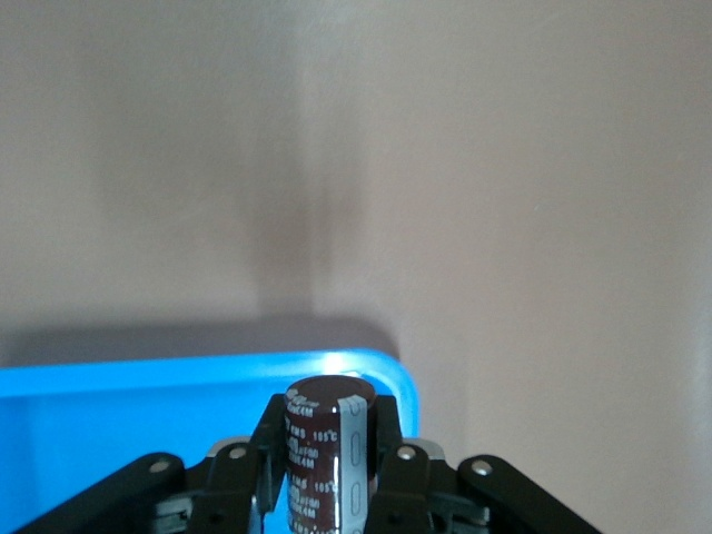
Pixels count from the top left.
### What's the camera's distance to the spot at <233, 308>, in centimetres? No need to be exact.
24

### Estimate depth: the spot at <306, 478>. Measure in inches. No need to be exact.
5

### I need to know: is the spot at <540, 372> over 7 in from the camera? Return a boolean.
True

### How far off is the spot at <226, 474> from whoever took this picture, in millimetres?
108

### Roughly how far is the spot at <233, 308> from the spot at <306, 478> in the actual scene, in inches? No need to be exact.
5

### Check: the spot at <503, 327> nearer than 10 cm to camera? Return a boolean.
False

